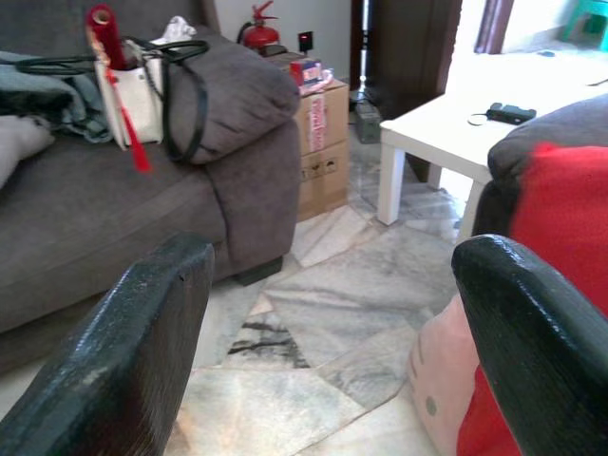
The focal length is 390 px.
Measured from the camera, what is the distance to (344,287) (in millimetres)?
1003

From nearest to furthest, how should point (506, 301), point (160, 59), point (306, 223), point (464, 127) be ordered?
point (506, 301) → point (160, 59) → point (464, 127) → point (306, 223)

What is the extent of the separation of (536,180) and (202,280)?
370mm

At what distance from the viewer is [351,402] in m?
0.792

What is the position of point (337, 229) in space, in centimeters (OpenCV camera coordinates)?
(9.5, 0.8, 116.3)

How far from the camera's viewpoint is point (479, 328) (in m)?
0.089

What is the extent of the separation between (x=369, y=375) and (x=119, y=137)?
2.375ft

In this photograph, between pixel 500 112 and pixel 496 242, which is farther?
pixel 500 112

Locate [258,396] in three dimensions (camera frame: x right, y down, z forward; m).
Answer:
(-0.100, 0.360, 0.812)

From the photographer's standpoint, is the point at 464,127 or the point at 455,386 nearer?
the point at 455,386

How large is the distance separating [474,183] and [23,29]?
108.5 centimetres

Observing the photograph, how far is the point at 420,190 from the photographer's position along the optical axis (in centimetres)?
127.9

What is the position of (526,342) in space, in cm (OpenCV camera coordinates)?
(4.0, 2.1, 7.0)

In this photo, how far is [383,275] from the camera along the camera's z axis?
1024 millimetres

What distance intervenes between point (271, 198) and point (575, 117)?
0.574 meters

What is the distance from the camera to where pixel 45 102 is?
0.764m

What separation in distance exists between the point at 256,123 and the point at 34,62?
0.487 m

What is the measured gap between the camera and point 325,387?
820mm

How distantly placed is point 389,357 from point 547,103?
820 mm

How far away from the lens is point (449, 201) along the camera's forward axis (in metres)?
1.225

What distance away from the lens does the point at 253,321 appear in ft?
3.100

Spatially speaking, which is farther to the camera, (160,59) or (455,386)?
(160,59)

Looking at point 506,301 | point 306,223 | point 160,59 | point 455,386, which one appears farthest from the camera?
point 306,223
